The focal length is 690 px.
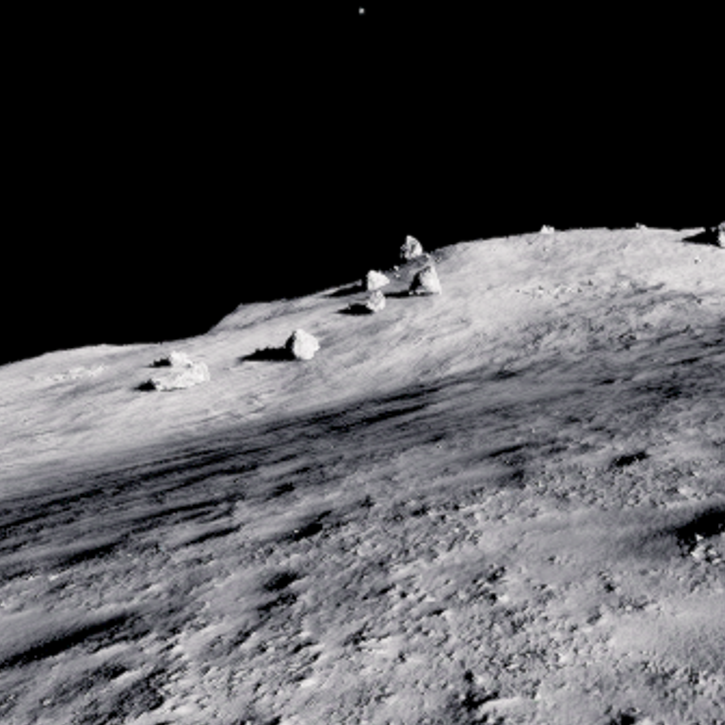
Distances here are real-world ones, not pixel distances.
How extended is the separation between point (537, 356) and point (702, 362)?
2007 cm

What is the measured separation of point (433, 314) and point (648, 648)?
2172 inches

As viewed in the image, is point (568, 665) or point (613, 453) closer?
point (568, 665)

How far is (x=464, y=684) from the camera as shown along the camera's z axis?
9.29 feet

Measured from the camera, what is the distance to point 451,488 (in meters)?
6.71

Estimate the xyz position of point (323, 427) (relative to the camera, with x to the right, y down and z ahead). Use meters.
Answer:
(-1.08, 1.95, 19.70)

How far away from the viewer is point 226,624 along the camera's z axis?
12.7 ft

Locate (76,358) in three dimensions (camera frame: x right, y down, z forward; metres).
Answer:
(-25.45, 0.11, 63.84)

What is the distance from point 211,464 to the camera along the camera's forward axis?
1417cm

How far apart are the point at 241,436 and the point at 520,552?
2022cm

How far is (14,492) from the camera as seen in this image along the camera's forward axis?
16476 millimetres

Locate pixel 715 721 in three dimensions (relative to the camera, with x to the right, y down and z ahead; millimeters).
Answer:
(1303, 1319, 2320)

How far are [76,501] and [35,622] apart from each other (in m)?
7.42

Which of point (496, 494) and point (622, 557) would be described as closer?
point (622, 557)

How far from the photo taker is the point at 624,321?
42.7 meters

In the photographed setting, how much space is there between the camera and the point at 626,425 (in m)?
8.90

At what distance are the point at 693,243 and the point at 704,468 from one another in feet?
257

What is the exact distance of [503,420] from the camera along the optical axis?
39.7 feet

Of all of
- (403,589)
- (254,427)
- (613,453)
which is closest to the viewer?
(403,589)

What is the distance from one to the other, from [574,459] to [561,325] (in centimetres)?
4017

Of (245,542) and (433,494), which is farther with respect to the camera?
(433,494)

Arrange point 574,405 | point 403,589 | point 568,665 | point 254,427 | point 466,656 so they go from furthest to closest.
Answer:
point 254,427 > point 574,405 > point 403,589 > point 466,656 > point 568,665

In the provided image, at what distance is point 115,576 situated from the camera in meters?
5.35
